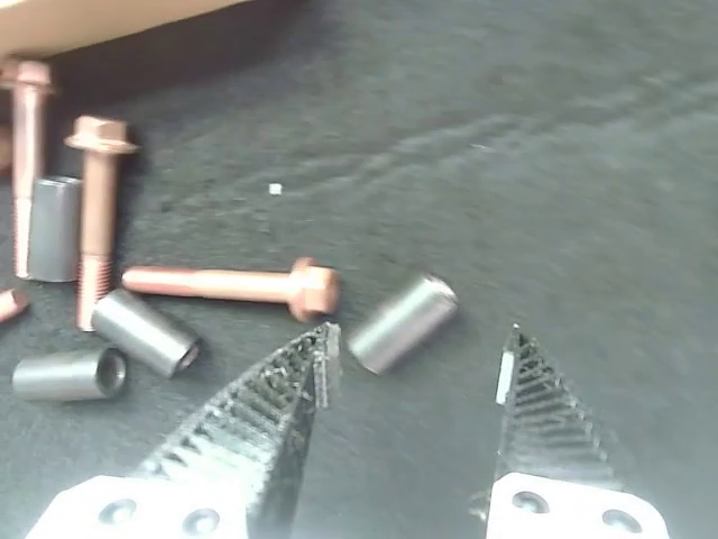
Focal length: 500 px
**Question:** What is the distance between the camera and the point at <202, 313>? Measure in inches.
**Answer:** The point at <202, 313> sits about 7.3 in away.

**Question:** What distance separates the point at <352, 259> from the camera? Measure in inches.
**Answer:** 6.8 in from the camera.

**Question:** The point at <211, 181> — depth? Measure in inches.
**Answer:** Maybe 7.0 in.

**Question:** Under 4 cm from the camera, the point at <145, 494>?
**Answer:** No

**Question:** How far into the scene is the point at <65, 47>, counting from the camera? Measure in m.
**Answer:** Depth: 0.178 m.

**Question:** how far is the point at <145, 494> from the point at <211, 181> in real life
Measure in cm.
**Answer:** Around 12.3 cm, point to point.

